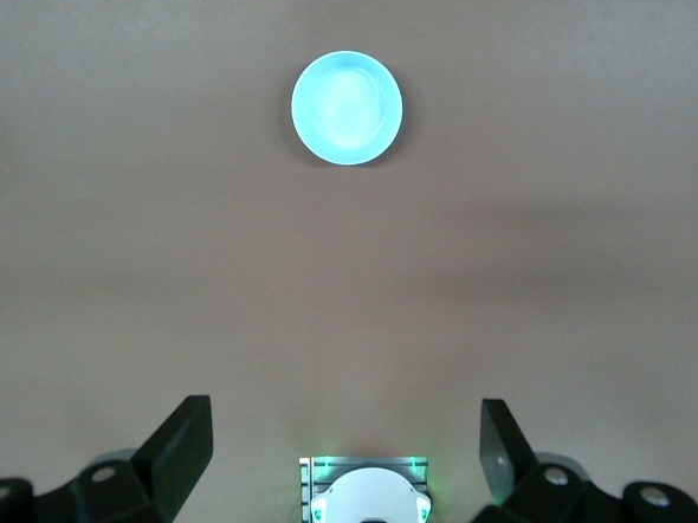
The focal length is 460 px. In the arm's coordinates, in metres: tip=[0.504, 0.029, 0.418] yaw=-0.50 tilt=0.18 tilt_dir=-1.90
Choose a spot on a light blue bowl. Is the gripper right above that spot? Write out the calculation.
Light blue bowl: pixel (346, 97)
Spot straight below the gripper: (358, 190)
Offset right in the picture: about -0.013 m
Offset up in the picture: about 0.111 m
Picture right, in the arm's axes = (cos(yaw), sin(yaw)) = (cos(-0.50), sin(-0.50)) = (0.878, -0.479)
Picture up, in the arm's axes = (-sin(yaw), cos(yaw)) = (0.479, 0.878)
Move = offset right * picture right + offset up * picture up = -0.013 * (0.878, -0.479) + 0.111 * (0.479, 0.878) = (0.042, 0.104) m
New position = tip + move = (0.504, 0.029) + (0.042, 0.104) = (0.546, 0.133) m
Distance to move = sqrt(0.042^2 + 0.104^2) = 0.112 m
Lined up (within 0.02 m)? 0.112 >= 0.02, so no
